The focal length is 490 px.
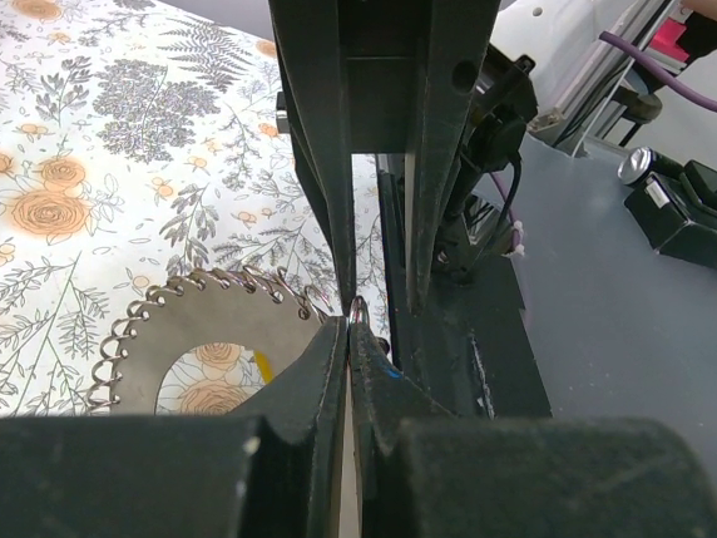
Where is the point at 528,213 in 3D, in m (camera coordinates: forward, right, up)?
(0.544, 0.187, 0.061)

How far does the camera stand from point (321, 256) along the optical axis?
374 mm

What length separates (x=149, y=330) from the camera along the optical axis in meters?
0.197

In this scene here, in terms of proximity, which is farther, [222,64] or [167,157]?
[222,64]

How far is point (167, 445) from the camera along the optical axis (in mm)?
32

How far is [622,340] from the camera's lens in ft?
1.477

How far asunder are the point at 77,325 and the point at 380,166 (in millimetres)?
321

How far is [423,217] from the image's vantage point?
16.3 centimetres

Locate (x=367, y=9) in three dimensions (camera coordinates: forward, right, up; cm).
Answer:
(15.3, 0.3, 8.1)

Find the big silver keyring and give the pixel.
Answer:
(156,335)

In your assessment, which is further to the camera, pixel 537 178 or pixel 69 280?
pixel 537 178

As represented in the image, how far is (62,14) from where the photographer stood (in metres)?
0.466

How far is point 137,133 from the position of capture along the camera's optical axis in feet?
1.281

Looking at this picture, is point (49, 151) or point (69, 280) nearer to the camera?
point (69, 280)

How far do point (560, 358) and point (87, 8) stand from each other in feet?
1.844

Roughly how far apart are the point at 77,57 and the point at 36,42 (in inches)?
1.32

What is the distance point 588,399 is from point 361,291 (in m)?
0.195

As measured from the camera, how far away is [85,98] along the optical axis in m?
0.395
